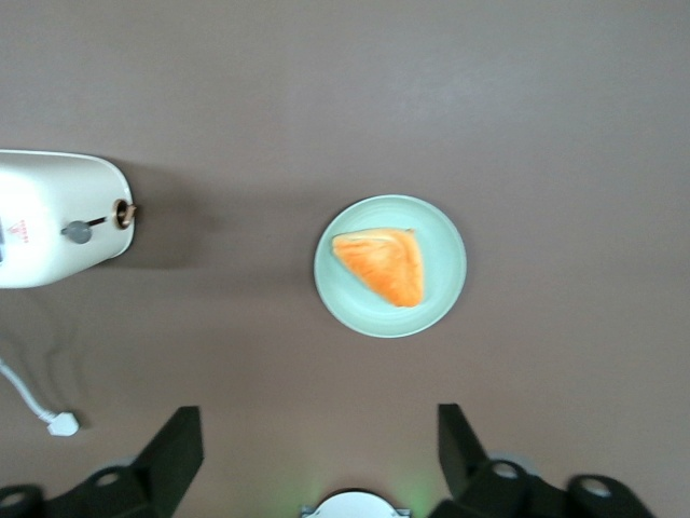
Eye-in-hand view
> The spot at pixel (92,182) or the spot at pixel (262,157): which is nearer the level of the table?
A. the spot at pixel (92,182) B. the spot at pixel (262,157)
B.
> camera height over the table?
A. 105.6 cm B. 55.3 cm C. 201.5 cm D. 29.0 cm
B.
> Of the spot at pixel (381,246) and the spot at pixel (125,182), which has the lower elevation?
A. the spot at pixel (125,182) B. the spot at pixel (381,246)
A.
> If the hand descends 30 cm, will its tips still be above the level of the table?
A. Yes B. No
A.
